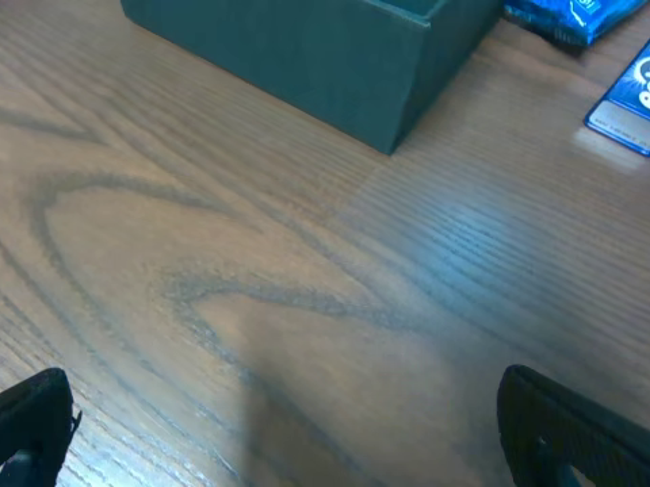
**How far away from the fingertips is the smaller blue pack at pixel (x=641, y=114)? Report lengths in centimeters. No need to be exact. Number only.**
25

